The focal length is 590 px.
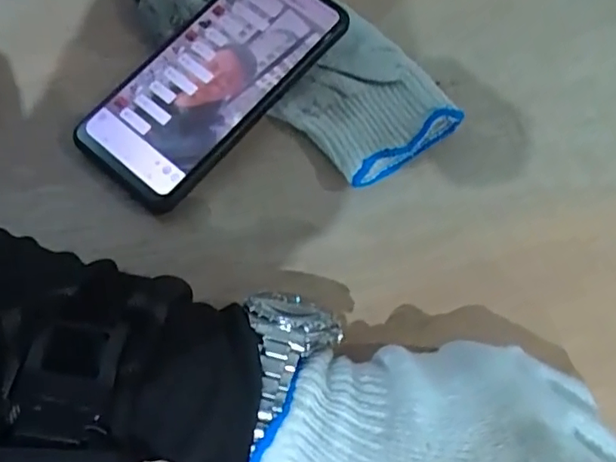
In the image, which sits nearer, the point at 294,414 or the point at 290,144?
the point at 294,414

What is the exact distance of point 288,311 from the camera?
0.248m

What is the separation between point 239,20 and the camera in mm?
350

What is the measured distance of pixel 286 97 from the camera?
1.111 ft

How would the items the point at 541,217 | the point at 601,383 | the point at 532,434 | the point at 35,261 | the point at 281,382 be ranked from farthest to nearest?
the point at 541,217, the point at 601,383, the point at 35,261, the point at 281,382, the point at 532,434

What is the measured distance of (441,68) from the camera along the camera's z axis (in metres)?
0.369

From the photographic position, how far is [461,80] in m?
0.366

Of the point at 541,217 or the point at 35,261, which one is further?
the point at 541,217

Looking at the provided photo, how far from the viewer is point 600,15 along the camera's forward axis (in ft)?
1.264

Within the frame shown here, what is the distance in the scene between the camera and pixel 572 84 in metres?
0.361

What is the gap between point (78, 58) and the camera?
0.367m

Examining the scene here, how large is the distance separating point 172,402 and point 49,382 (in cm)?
4.8

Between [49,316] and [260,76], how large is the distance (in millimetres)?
178

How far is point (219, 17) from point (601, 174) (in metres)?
0.238

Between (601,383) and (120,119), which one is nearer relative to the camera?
(601,383)

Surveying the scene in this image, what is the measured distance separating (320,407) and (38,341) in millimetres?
111

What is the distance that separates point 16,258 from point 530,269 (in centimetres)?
25.3

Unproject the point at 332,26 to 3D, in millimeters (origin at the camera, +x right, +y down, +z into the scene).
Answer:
(14, -122, 350)

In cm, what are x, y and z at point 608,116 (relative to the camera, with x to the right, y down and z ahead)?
(17.6, -6.7, 35.4)

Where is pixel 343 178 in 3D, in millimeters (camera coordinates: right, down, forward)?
(19, -29, 328)

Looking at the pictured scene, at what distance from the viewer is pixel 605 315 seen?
30.7 centimetres

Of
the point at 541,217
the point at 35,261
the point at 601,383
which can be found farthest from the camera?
the point at 541,217

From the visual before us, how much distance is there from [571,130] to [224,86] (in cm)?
20.2
